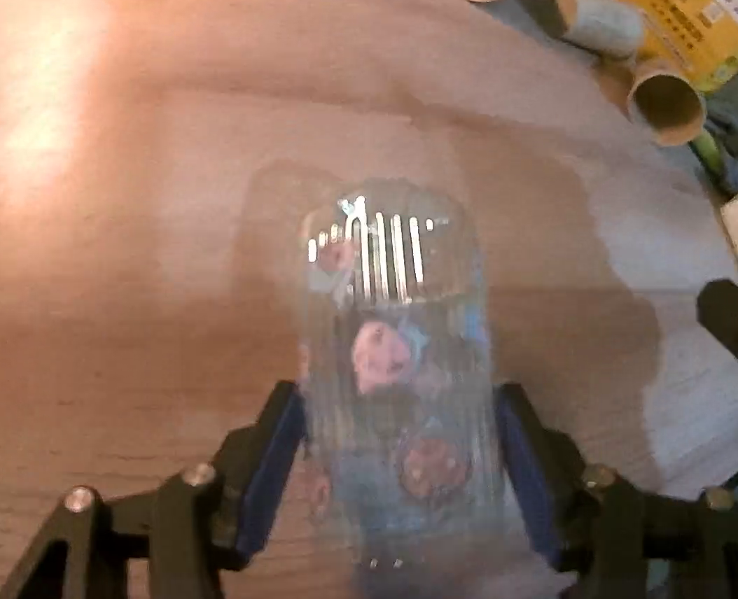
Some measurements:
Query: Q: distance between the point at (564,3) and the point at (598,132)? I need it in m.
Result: Just about 0.137m.
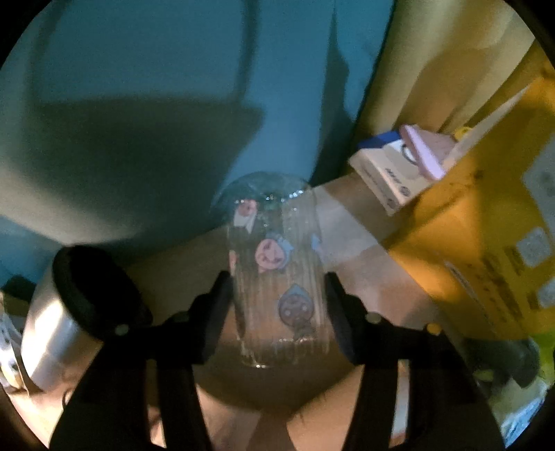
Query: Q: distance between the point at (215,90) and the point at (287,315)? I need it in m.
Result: Just about 0.117m.
